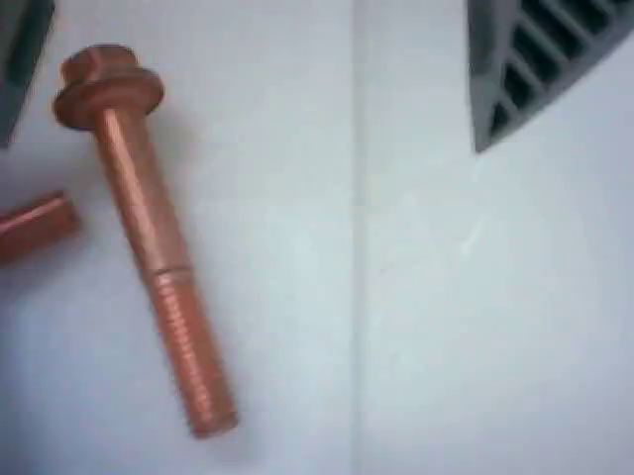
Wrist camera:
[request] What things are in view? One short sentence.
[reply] A copper-coloured flanged bolt, part of another copper-coloured piece, and dark gripper fingers over a white surface.
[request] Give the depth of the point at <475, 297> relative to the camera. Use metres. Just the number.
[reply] 0.195
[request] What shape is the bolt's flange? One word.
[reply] Round
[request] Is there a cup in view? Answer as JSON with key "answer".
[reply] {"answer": "no"}
